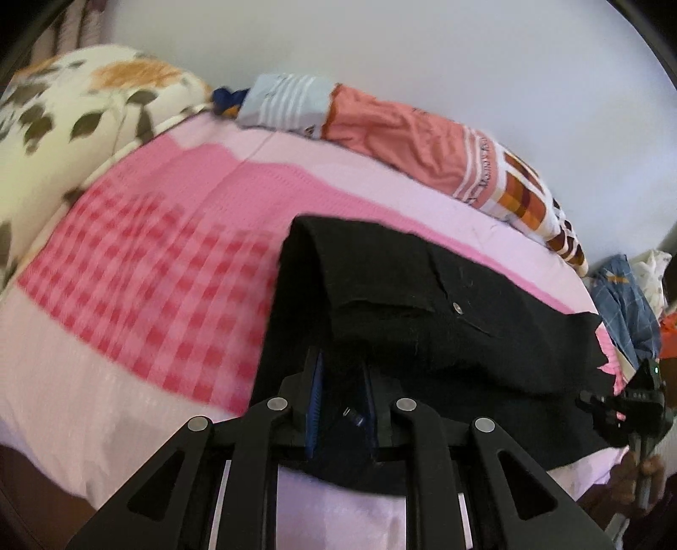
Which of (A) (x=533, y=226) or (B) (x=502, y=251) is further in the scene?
(A) (x=533, y=226)

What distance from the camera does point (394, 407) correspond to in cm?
7.4

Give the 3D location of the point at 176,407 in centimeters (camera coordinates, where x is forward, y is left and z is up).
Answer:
(13.3, 10.8, -8.0)

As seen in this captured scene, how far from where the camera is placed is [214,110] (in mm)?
360

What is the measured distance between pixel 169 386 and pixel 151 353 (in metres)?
0.03

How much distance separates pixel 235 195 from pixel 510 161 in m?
0.54

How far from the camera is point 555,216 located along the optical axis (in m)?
0.50

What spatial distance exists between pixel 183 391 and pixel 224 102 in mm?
456

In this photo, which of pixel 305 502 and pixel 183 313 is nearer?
pixel 305 502

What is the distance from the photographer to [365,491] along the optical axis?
135mm

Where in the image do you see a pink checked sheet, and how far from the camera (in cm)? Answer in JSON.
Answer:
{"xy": [149, 254], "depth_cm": 17.3}

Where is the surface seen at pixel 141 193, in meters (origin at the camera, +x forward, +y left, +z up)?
(0.216, 0.223, 0.104)

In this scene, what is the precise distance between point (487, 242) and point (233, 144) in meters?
0.45

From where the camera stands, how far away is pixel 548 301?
15.40 inches

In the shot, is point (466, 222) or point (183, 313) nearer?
point (183, 313)

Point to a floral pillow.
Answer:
(62, 127)

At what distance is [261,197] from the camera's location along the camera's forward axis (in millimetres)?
275

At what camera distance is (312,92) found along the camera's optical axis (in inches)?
14.38

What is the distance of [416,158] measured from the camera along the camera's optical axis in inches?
16.59
